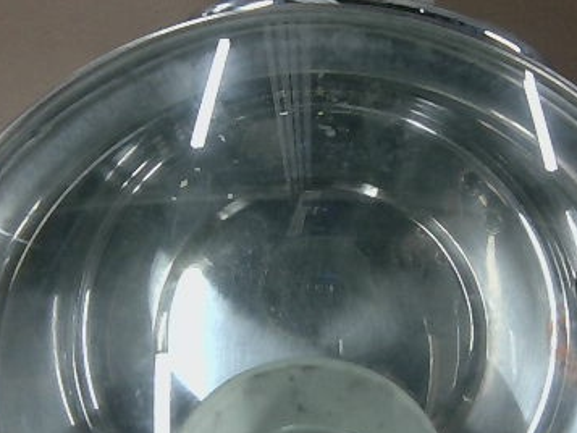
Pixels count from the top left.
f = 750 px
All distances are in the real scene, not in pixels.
Distance (point (516,94), point (18,328)) = 0.16 metres
camera proximity point (102,320) vs point (516,94) = point (516,94)
distance camera to point (18,328) = 0.23 metres
point (391,52) depth estimate = 0.20 metres
depth of point (463,314) = 0.26 metres
dist point (102,320) to point (391,52) = 0.13 metres
